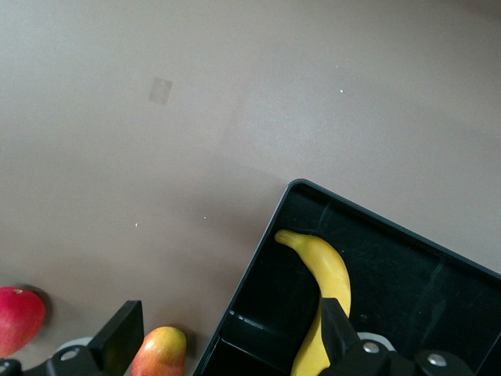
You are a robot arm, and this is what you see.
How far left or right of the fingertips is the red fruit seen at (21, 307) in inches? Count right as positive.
-10.4
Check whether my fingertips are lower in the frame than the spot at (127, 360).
no
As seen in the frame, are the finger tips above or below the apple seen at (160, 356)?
above
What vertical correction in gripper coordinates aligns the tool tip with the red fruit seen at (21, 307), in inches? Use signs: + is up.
-3.6
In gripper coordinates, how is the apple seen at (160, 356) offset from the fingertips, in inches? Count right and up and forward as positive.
[-3.7, -5.6, +6.6]
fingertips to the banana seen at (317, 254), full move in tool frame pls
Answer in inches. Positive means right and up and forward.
[+3.2, -0.9, +6.7]
